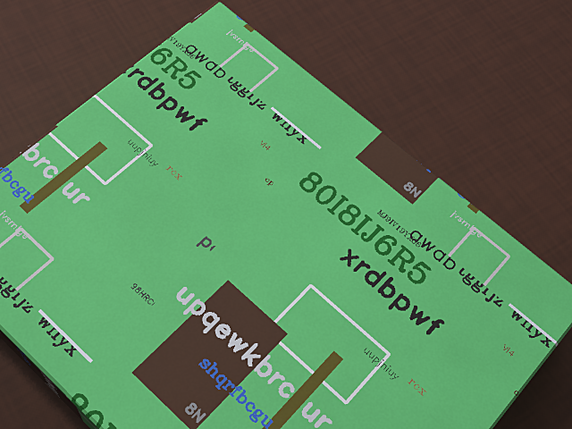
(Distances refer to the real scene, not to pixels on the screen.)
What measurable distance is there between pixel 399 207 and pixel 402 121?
5.1 centimetres

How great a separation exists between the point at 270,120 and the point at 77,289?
7.9cm

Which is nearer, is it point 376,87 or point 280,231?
point 280,231

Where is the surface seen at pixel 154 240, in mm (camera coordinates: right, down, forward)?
(-38, 8, 242)

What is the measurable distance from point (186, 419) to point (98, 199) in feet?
0.227

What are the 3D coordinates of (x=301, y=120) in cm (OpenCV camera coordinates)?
(0.5, -3.0, 26.5)

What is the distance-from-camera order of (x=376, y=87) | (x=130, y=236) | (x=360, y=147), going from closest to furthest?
(x=130, y=236) → (x=360, y=147) → (x=376, y=87)

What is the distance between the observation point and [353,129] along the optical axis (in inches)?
10.47

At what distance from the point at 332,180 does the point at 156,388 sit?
8.1 centimetres

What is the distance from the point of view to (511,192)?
288mm

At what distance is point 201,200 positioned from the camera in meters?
0.249

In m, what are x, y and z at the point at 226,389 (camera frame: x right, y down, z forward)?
(-0.016, 0.047, 0.226)

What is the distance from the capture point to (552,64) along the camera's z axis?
31.4cm

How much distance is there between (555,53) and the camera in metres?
0.316

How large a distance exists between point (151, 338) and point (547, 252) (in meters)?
0.134

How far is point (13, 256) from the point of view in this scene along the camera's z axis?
0.236 metres

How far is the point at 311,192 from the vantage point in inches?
10.02

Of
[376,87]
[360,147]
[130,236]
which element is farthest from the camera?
[376,87]

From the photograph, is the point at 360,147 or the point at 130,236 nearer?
the point at 130,236

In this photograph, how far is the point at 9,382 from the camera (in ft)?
0.794

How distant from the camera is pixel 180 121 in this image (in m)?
0.260

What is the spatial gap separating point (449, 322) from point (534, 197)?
71mm

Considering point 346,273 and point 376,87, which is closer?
point 346,273
